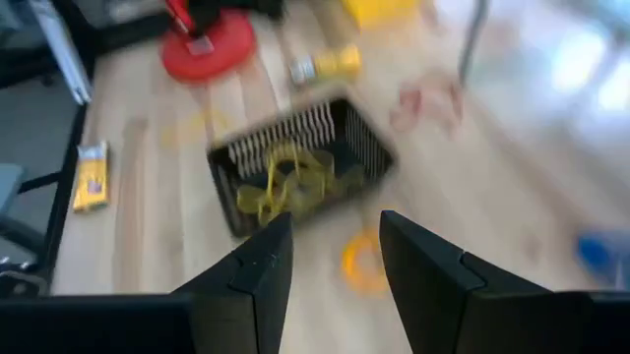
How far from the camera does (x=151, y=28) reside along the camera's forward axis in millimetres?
548

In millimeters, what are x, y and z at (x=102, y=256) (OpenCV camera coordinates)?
(-223, 86, 336)

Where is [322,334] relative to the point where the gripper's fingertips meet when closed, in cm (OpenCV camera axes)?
(-0.3, 11.4, 15.5)

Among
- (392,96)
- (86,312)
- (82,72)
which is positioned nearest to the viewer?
(86,312)

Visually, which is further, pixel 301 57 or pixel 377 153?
pixel 301 57

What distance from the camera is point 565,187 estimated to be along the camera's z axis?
0.297 meters

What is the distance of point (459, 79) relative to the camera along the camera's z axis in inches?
15.40

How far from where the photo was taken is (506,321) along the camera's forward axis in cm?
5.0

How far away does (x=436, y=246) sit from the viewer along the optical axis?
79 mm

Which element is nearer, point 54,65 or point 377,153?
point 377,153

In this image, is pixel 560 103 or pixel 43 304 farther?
pixel 560 103

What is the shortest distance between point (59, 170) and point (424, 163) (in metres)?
0.454

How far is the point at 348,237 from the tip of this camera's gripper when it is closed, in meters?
0.201

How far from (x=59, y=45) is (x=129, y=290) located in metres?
0.406

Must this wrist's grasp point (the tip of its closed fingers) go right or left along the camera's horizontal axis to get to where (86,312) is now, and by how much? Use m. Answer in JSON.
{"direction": "left", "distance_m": 0.035}

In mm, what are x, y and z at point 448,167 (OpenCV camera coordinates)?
(138, -7, 329)

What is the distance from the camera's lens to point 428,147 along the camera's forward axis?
345 mm

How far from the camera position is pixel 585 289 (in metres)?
0.251

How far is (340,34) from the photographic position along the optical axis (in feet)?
1.559

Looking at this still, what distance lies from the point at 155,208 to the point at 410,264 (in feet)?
1.123

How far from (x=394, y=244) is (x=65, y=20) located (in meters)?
0.633

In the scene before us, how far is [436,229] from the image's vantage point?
11.64 inches

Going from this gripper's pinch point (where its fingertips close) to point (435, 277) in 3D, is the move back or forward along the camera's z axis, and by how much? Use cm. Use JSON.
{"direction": "back", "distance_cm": 3.9}

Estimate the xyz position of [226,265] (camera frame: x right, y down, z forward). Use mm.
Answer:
(-19, 19, 69)

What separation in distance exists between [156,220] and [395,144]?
10.85 inches

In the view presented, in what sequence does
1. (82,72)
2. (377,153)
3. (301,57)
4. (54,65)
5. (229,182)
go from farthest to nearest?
(54,65)
(82,72)
(301,57)
(229,182)
(377,153)

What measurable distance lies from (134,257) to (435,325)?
0.339 m
